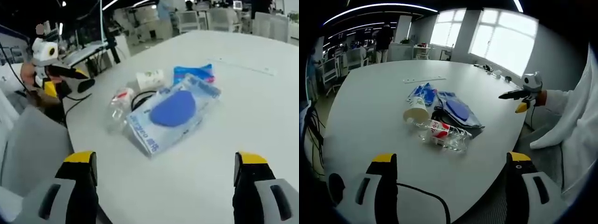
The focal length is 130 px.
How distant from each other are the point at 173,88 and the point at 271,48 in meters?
0.649

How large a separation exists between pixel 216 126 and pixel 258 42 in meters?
0.724

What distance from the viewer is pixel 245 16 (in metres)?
1.689

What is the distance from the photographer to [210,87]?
288 millimetres

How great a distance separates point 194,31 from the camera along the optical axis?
3.115 feet

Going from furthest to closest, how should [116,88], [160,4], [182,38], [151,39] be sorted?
[151,39], [160,4], [182,38], [116,88]

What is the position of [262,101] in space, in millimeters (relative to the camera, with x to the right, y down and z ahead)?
(277, -16, 239)

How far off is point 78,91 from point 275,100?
2.459 feet

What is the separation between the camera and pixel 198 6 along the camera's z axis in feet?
7.802

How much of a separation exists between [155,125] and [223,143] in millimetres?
142

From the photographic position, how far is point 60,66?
0.322 meters

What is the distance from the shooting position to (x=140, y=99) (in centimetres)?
37.4

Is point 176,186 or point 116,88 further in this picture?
point 116,88

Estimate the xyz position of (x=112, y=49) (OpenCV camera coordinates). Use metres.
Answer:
(-0.242, -0.389, 0.746)

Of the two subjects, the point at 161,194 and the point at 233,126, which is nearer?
the point at 161,194

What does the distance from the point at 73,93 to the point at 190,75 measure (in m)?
0.555

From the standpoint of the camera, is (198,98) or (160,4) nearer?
(198,98)

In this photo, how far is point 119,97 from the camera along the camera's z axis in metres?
0.325

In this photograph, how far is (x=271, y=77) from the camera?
0.280 meters

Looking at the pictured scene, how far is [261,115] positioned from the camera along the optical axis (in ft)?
0.709

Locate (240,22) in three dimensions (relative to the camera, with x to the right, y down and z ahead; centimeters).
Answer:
(179.4, -174.1, 169.6)

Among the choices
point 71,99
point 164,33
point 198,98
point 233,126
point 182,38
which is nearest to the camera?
point 233,126

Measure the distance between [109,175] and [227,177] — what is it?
8.31 inches
